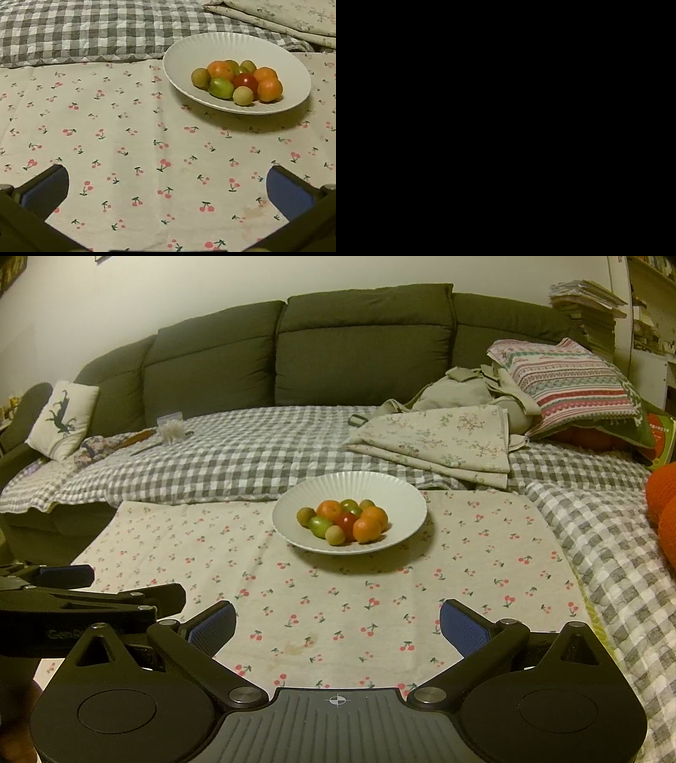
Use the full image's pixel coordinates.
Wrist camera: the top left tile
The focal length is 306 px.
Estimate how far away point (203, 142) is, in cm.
35.4
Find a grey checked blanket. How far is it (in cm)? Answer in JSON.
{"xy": [90, 18], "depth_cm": 49.5}
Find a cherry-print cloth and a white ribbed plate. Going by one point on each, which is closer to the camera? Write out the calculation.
Cherry-print cloth: pixel (90, 132), depth ≈ 36.1 cm
White ribbed plate: pixel (297, 75), depth ≈ 42.0 cm
Compare the depths: 36.1 < 42.0
Answer: cherry-print cloth
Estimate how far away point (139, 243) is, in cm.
24.4
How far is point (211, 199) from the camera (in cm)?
28.7
